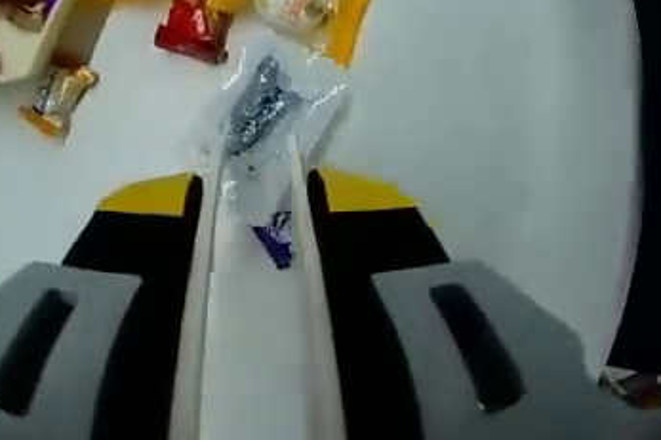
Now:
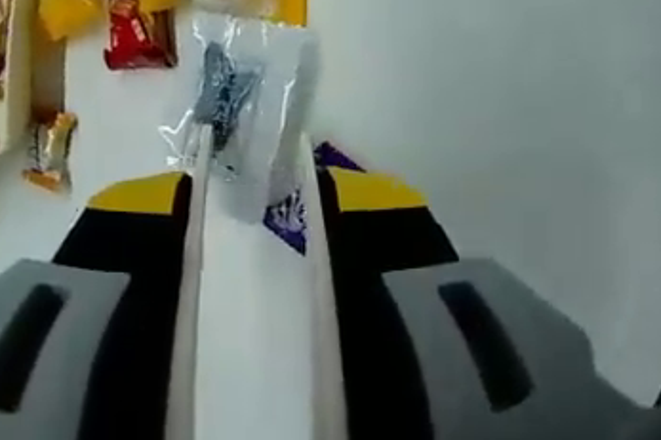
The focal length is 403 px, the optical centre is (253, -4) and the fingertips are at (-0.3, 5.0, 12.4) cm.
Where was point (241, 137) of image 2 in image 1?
[271, 145]
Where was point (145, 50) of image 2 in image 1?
[199, 41]
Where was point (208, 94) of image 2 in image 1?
[248, 101]
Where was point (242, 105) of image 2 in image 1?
[278, 119]
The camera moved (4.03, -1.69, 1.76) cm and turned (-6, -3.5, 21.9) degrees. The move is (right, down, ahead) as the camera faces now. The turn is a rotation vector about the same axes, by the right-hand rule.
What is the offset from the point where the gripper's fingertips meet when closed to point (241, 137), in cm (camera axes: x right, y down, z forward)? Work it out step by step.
In image 1: (271, 145)
Lens distortion: small
With the camera's turn undone = (271, 145) rotated by (6, 3.5, -21.9) degrees = (340, 79)
Shift in x = 340 - 241 = 99 px
Pixels from centre = 340 - 253 = 87 px
Depth = (focal length × move right - pixels from centre × move ahead) / shift = (403 × 4.03 - 87 × 1.76) / 99 = (1624.09 - 153.12) / 99 = 1470.97 / 99 = 14.9 cm
Right of the camera ≈ -0.5 cm
Down from the camera ≈ 5.4 cm
From the fingertips = (right, down, depth) - fingertips = (-0.5, 5.4, 14.9) - (-0.3, 5.0, 12.4) = (-0.2, 0.4, 2.5) cm
Between the fingers? no
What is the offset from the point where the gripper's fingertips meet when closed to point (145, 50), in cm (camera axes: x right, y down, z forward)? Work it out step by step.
In image 1: (199, 41)
Lens distortion: small
With the camera's turn undone = (199, 41) rotated by (6, 3.5, -21.9) degrees = (236, 12)
Shift in x = 236 - 145 = 91 px
Pixels from centre = 236 - 253 = -17 px
Depth = (focal length × move right - pixels from centre × move ahead) / shift = (403 × 4.03 - (-17) × 1.76) / 91 = (1624.09 - (-29.92)) / 91 = 1654.01 / 91 = 18.2 cm
Right of the camera ≈ -5.0 cm
Down from the camera ≈ 2.5 cm
From the fingertips = (right, down, depth) - fingertips = (-5.0, 2.5, 18.2) - (-0.3, 5.0, 12.4) = (-4.7, -2.5, 5.8) cm
Between the fingers? no
